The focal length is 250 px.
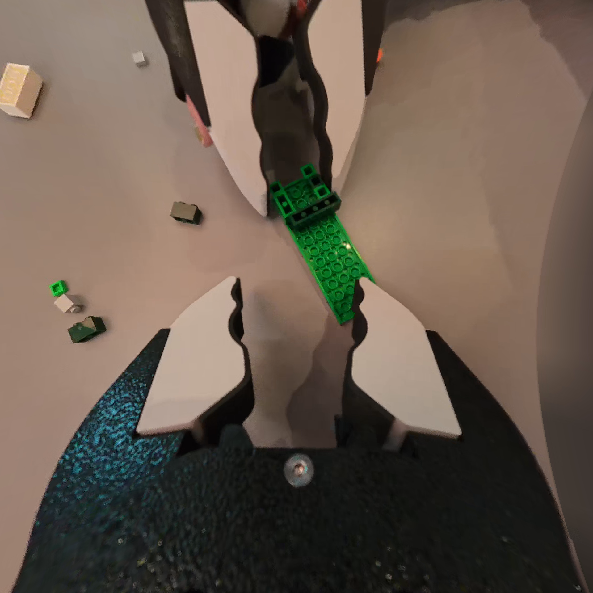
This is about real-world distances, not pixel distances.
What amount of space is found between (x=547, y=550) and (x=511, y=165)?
0.691 feet

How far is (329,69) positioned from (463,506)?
16.3 cm

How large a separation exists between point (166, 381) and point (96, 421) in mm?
17

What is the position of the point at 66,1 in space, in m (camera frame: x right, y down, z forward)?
(-0.181, -0.231, 0.195)

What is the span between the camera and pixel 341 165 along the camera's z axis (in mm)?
144

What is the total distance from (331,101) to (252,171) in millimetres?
52

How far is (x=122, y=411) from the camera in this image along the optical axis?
0.064 meters

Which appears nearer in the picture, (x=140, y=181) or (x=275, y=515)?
(x=275, y=515)

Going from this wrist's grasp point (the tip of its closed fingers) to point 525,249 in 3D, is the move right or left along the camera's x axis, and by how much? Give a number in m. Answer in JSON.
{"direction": "right", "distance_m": 0.148}

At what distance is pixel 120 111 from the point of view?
182 millimetres

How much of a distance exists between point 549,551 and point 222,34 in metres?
0.181

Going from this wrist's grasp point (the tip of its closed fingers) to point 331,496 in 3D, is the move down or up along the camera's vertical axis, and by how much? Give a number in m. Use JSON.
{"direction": "down", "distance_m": 0.046}

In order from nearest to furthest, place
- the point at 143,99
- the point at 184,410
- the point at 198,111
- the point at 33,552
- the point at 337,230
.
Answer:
the point at 33,552
the point at 184,410
the point at 198,111
the point at 337,230
the point at 143,99

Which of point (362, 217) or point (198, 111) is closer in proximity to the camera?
point (198, 111)

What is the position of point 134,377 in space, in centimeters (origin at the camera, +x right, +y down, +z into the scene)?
(-4.7, 2.4, 7.2)

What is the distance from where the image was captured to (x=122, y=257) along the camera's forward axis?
0.167 m

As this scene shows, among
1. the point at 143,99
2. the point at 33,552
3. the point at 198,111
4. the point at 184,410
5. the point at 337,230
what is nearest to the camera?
the point at 33,552

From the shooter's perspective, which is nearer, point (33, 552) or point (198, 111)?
point (33, 552)

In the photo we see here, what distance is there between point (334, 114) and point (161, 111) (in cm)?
13.5

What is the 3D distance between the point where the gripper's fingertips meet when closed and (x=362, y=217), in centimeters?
6.6

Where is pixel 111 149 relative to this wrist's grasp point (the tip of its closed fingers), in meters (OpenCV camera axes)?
(-0.132, -0.096, 0.033)

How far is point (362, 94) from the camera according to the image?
12.7cm

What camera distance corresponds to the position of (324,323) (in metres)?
0.158

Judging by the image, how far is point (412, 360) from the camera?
0.079 m

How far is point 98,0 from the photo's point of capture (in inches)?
7.67

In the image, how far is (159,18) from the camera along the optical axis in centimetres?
9.7

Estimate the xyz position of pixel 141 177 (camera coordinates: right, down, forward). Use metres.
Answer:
(-0.109, -0.083, 0.174)
